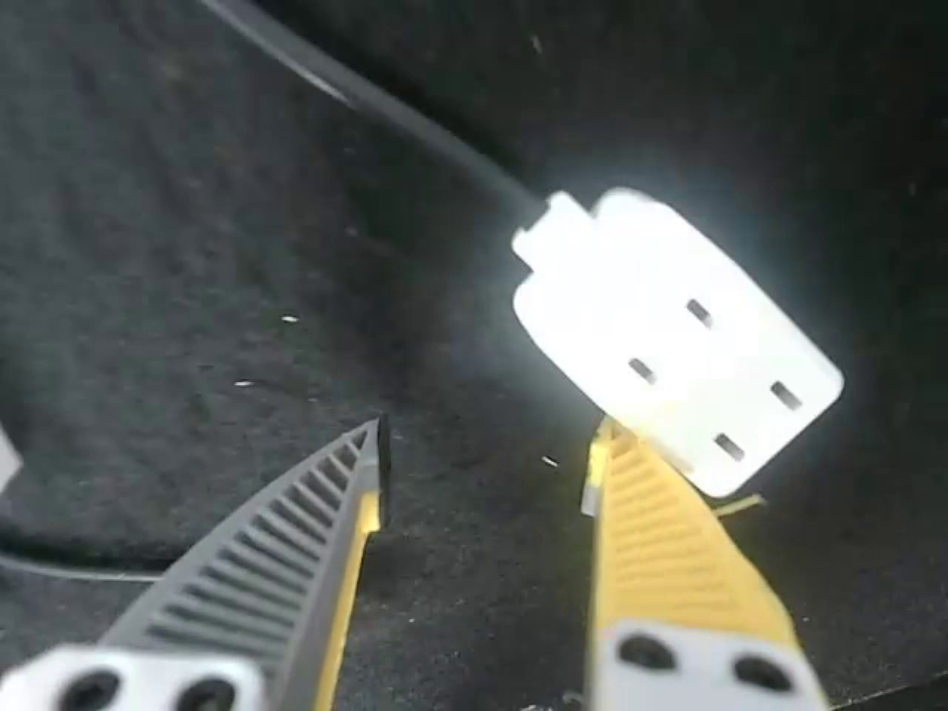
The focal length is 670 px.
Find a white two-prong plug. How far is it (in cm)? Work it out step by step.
Pixel: (643, 311)
Opposite edges: (592, 399), (730, 261)
Apparent size = √((730 − 592)² + (399 − 261)²) = 195 px
Physical size ≈ 3.3 cm
Distance from the camera = focal length × physical size ÷ apparent size = 670 × 3.3 ÷ 195 = 11.3 cm
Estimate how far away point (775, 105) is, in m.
0.109
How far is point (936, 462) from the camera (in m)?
0.144
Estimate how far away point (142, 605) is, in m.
0.084
